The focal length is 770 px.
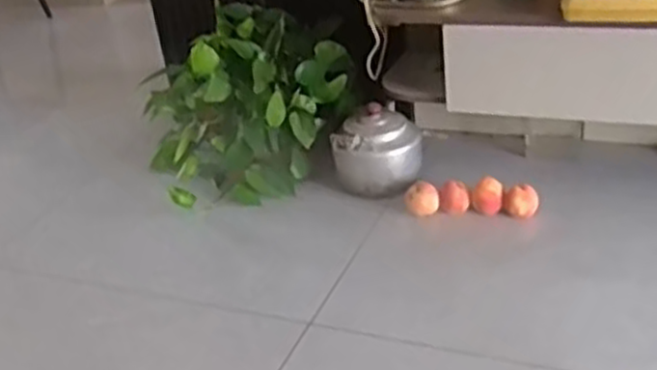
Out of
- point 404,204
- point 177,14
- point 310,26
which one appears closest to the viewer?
point 404,204

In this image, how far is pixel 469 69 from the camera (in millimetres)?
1575

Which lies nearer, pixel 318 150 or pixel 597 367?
pixel 597 367

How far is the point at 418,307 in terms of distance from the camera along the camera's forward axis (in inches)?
54.40

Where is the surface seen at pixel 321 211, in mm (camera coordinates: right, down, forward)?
(-15, 56, 1660)

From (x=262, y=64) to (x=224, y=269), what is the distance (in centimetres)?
46.4

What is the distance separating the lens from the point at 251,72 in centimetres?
170.2

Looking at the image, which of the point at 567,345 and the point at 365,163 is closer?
the point at 567,345

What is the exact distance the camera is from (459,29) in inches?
59.84

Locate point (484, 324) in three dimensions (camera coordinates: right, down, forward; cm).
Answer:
(27.1, 24.0, 132.8)

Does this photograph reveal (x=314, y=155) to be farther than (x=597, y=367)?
Yes

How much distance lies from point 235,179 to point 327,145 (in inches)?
9.02

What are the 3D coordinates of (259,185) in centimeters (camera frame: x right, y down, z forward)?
(-15.6, 0.2, 172.6)

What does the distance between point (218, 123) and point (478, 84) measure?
590 mm

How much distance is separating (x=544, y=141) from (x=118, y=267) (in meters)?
1.00

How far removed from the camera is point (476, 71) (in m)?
1.58

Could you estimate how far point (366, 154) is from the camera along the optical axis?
63.92 inches

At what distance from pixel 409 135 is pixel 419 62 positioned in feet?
0.78

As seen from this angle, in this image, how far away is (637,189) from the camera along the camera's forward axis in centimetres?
157.0

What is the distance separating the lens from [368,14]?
1597mm

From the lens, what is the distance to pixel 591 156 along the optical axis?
65.95 inches

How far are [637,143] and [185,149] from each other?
3.345ft

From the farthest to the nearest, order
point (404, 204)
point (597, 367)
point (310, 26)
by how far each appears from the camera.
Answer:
1. point (310, 26)
2. point (404, 204)
3. point (597, 367)
